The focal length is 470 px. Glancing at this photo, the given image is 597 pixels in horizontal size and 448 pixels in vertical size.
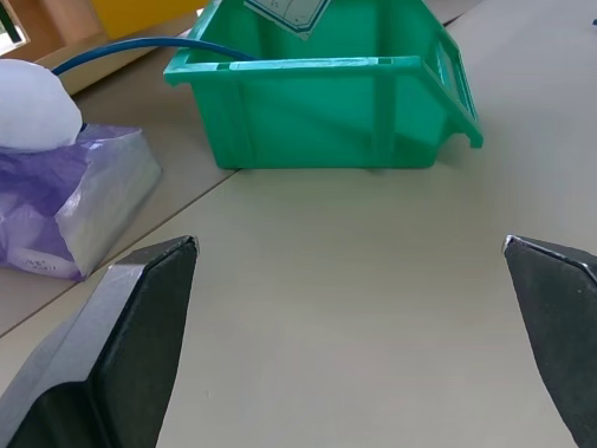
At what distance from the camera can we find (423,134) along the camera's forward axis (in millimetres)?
275

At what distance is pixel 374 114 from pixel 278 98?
0.056 m

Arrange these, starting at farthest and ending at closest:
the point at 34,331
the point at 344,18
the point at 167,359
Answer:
the point at 344,18
the point at 34,331
the point at 167,359

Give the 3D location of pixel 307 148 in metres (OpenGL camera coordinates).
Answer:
(0.006, 0.048, -0.294)

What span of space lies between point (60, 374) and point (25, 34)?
1.453 feet

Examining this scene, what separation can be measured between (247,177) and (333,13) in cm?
13.5

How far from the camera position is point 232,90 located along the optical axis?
0.268m

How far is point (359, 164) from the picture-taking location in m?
0.296

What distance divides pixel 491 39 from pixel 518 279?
1.209ft

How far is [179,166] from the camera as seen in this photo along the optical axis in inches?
12.66

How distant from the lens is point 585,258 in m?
0.080

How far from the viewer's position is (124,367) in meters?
0.067

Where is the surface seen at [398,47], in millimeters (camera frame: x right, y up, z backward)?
(74, 129, -338)

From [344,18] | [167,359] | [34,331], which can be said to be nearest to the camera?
[167,359]

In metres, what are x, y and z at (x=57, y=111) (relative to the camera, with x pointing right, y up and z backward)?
(-0.126, 0.059, -0.247)

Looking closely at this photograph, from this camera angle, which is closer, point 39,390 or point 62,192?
point 39,390

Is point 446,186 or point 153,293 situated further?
point 446,186

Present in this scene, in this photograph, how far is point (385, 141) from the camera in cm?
28.2

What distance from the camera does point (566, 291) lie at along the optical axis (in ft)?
0.262

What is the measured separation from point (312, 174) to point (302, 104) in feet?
0.160

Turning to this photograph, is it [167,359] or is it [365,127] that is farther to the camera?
[365,127]

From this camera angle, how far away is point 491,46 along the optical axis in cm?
39.0

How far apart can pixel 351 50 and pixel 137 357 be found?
319 millimetres
